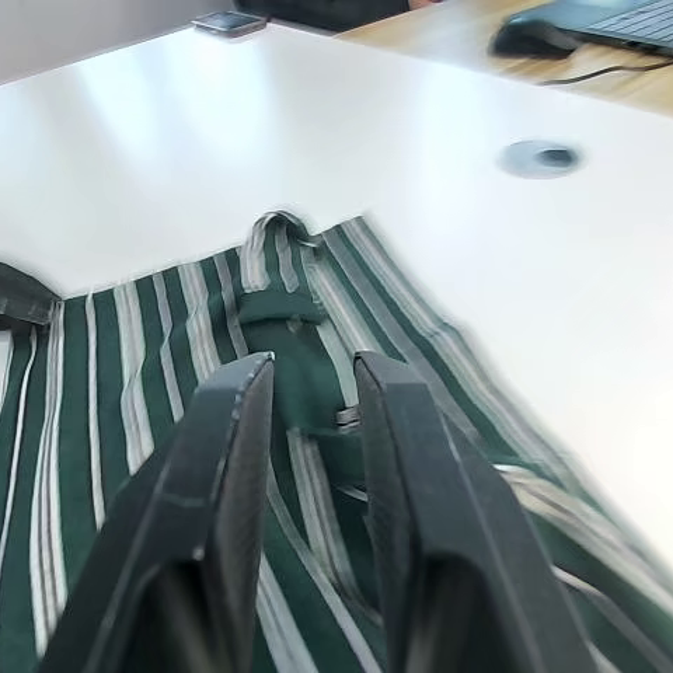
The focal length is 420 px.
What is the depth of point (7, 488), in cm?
20.0
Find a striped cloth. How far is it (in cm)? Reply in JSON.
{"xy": [98, 389], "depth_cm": 22.8}
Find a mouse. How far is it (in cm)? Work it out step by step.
Pixel: (511, 42)
Opposite edges: (496, 35), (577, 39)
Size in pixels = √((577 - 496)² + (39 - 35)²) = 81 px
Real size ≈ 8.8 cm
Depth = focal length × real size / size in pixels = 420 × 8.8 / 81 = 45.6 cm
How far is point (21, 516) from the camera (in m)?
0.190
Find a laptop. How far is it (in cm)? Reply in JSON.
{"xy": [659, 27], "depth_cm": 47.1}
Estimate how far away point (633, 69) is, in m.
0.430
